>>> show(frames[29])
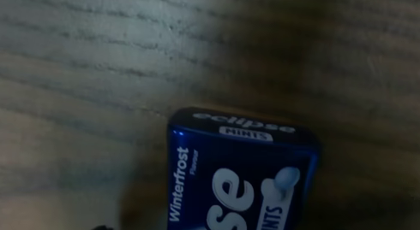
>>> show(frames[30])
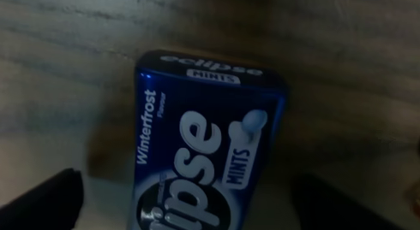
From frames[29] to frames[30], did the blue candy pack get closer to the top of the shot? yes
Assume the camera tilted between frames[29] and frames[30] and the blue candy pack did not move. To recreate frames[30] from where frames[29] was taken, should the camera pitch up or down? down
